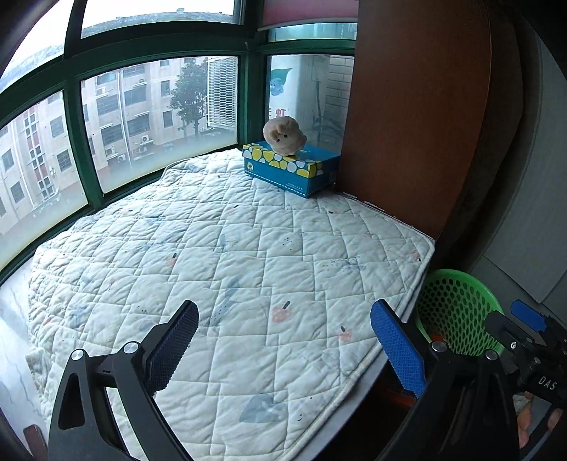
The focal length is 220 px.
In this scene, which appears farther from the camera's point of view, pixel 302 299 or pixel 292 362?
pixel 302 299

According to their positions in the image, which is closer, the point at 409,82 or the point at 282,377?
the point at 282,377

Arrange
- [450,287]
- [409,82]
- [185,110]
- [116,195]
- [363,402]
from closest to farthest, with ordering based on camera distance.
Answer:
[363,402] → [409,82] → [450,287] → [116,195] → [185,110]

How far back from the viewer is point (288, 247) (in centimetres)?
38.1

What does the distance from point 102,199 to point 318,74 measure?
1.057m

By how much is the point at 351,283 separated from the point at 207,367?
238mm

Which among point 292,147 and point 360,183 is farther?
point 360,183

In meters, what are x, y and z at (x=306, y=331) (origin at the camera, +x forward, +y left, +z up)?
(0.263, -0.029, -0.115)

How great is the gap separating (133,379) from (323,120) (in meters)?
1.231

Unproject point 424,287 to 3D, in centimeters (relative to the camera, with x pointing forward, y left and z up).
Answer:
(41.6, -32.3, -10.4)

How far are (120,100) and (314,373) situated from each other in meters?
0.776

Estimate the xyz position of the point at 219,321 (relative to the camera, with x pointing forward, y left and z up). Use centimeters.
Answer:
(26.8, 8.4, -10.7)

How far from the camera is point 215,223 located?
0.428 m

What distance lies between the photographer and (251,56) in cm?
57.4

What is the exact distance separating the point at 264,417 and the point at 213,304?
16.8 cm

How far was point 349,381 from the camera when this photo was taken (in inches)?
7.94

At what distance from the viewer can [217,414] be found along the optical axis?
0.174 metres

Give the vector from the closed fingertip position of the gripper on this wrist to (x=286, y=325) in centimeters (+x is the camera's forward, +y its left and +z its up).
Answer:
(13.8, -0.4, -7.4)

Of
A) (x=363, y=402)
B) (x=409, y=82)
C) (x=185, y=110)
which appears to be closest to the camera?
(x=363, y=402)

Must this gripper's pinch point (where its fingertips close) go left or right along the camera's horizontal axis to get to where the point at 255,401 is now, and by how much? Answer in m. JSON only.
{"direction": "left", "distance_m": 0.030}

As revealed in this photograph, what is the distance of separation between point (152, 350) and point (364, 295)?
0.976ft

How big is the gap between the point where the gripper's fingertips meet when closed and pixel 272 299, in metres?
0.177

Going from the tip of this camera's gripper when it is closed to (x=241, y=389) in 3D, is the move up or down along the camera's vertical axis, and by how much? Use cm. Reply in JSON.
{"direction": "down", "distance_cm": 13.1}

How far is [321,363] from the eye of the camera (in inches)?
8.89

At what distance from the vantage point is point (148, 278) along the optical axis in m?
0.311

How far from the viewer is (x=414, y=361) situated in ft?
0.211

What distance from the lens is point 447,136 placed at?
0.978ft
